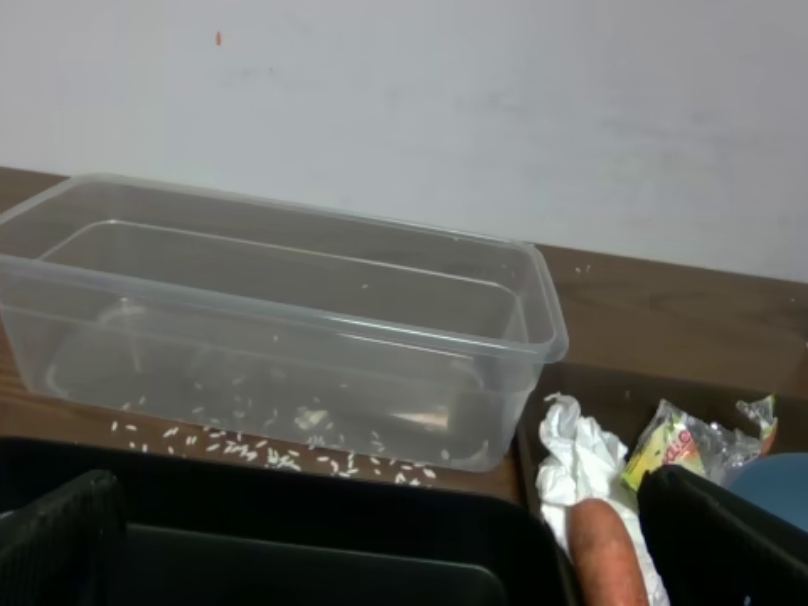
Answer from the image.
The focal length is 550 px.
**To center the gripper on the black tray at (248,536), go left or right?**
left

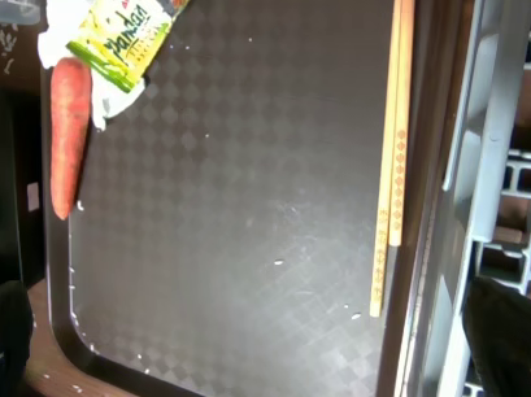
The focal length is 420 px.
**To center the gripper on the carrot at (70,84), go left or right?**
left

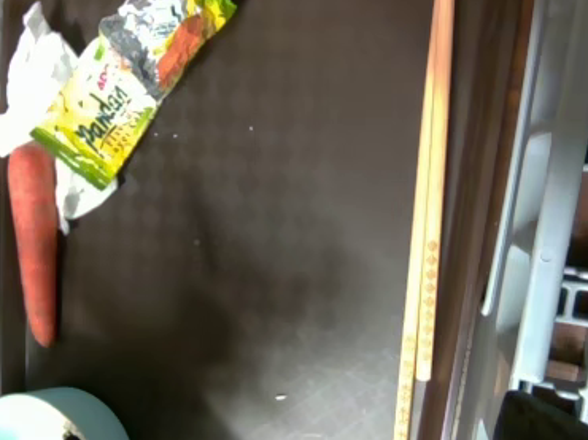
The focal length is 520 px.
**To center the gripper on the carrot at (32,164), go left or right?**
left

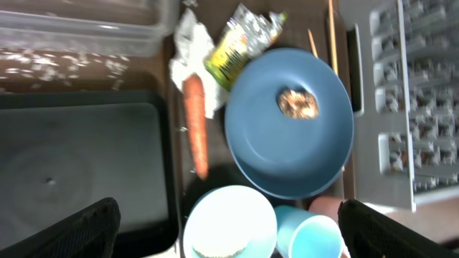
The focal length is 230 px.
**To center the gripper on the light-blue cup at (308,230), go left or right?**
right

